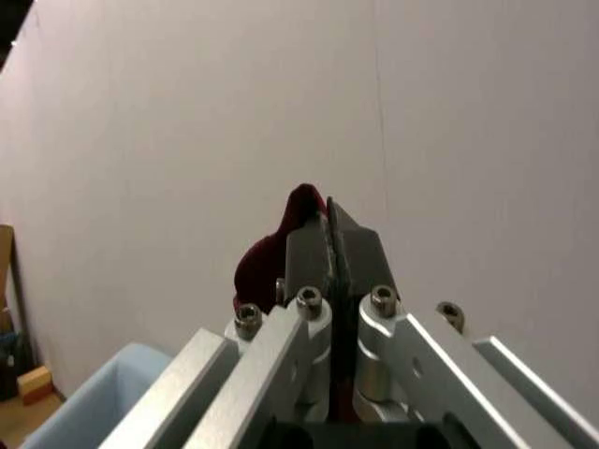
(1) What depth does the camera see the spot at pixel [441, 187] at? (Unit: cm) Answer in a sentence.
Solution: The spot at pixel [441, 187] appears at a camera distance of 54cm.
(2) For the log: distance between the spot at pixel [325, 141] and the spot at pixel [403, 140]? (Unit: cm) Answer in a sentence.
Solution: A string stretched from the spot at pixel [325, 141] to the spot at pixel [403, 140] would measure 17cm.
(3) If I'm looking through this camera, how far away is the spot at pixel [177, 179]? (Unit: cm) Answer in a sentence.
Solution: In camera coordinates, the spot at pixel [177, 179] has a depth of 104cm.
